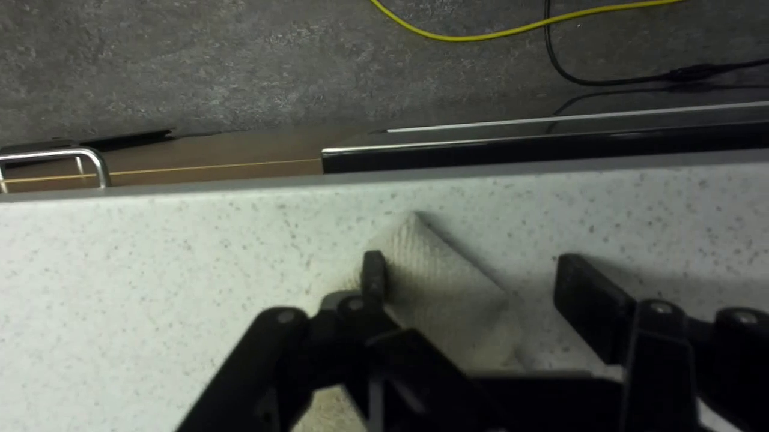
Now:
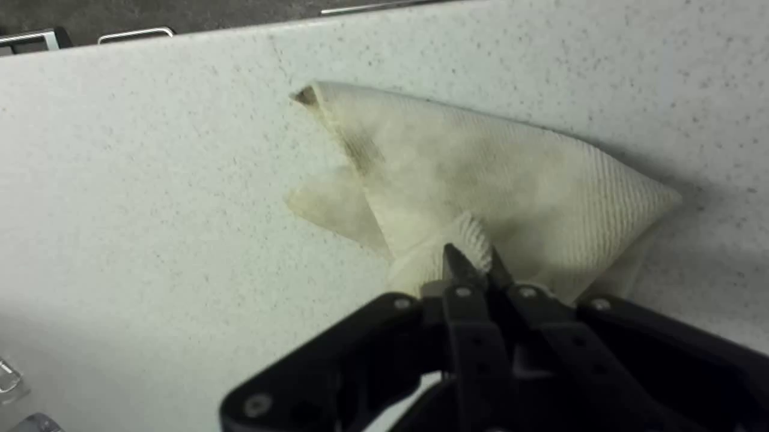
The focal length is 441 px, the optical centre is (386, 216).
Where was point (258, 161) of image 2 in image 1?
hidden
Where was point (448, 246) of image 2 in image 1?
moved
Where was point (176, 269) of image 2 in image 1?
out of view
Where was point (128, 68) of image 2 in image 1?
[48, 246]
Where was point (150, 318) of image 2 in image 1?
out of view
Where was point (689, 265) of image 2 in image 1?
out of view
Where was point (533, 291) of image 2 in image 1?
on the gripper
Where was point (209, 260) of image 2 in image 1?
out of view
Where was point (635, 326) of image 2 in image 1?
on the gripper
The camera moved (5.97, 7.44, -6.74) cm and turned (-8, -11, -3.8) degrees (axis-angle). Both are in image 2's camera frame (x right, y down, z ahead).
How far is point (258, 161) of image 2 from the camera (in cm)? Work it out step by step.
Same point in image 1: hidden, so can't triangulate
Depth by eye ≈ 28.7 cm
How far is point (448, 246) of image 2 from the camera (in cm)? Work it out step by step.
Same point in image 1: it moved, so can't triangulate
Depth by eye ≈ 16.5 cm
